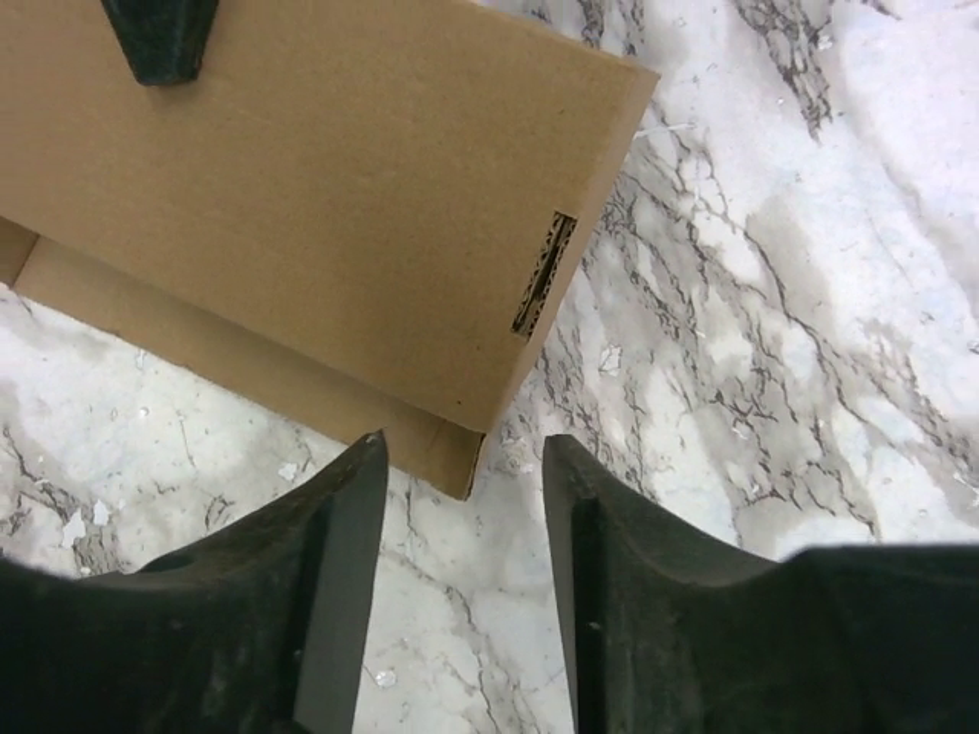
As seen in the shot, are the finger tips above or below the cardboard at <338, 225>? below
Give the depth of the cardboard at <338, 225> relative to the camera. 5.4 inches
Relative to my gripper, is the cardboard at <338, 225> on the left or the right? left
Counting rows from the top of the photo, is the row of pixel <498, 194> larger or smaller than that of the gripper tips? smaller
